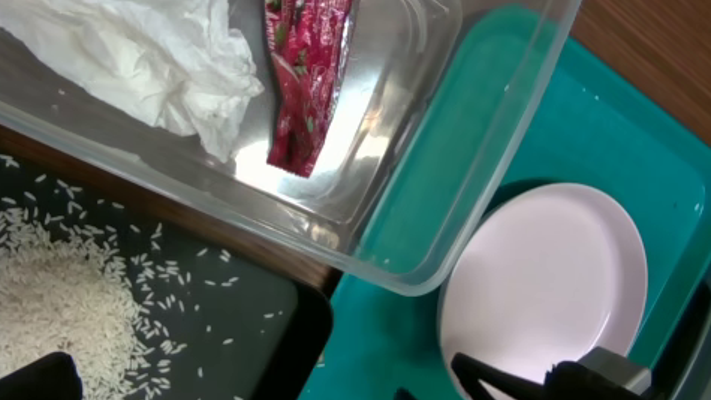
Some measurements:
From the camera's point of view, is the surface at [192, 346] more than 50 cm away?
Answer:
no
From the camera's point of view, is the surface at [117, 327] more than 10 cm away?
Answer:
yes
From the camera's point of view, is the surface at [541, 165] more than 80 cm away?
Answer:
no
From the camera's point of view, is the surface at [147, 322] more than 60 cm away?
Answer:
no
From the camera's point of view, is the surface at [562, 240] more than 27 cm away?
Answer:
yes
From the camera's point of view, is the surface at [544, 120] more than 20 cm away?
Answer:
yes
